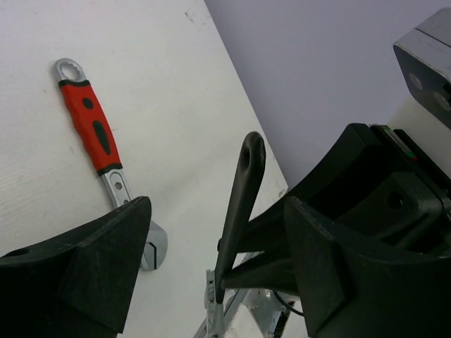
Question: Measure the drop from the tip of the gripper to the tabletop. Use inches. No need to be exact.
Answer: roughly 7in

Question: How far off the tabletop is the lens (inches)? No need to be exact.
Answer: roughly 11in

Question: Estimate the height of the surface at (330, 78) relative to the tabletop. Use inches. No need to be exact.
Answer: roughly 7in

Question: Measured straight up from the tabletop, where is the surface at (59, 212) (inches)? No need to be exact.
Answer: roughly 0in

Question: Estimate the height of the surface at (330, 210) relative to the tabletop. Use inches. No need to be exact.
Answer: roughly 9in

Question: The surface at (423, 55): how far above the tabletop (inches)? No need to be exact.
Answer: roughly 11in

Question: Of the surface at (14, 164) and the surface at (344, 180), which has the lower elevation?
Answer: the surface at (14, 164)

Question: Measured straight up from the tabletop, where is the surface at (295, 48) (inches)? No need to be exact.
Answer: roughly 5in

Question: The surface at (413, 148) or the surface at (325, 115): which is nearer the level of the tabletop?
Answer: the surface at (325, 115)

